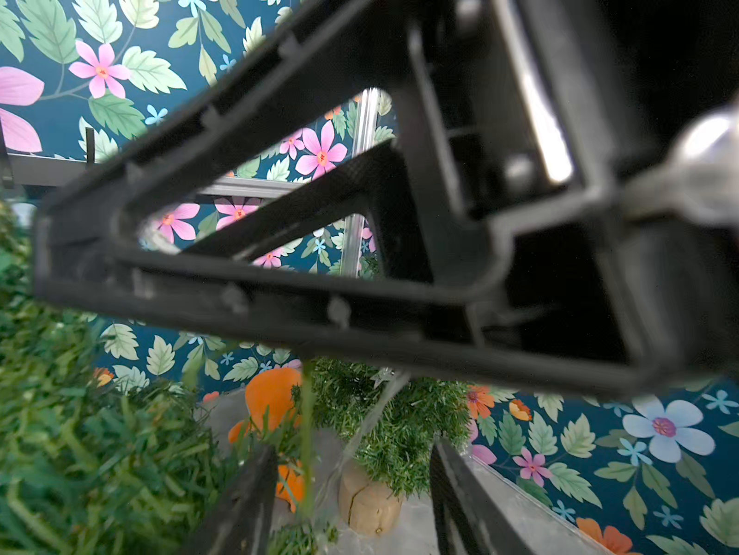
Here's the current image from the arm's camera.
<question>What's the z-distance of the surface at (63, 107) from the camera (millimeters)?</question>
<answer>372 mm</answer>
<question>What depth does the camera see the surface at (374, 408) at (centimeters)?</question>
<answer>31.8 cm</answer>
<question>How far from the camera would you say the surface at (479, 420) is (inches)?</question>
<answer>25.2 in</answer>
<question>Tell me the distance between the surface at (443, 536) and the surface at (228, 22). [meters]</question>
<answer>0.621 m</answer>
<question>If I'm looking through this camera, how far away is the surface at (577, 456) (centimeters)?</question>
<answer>52.6 cm</answer>
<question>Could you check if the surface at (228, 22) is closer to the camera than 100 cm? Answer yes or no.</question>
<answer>Yes</answer>
